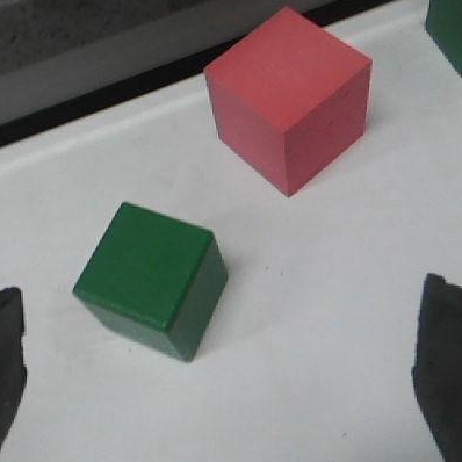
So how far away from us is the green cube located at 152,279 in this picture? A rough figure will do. Roughly 10 inches.
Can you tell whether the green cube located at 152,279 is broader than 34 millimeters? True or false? true
